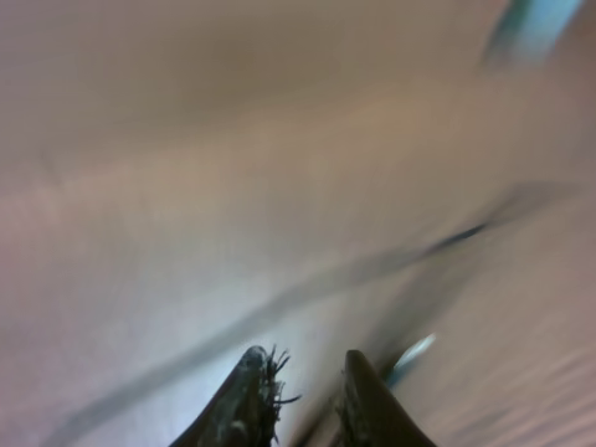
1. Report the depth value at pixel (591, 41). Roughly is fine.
Around 13 inches
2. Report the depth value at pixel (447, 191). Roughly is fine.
Around 11 inches
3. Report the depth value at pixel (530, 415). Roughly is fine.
Around 9 inches
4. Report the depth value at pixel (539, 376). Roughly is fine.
Around 9 inches
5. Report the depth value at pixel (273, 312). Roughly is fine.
Around 9 inches
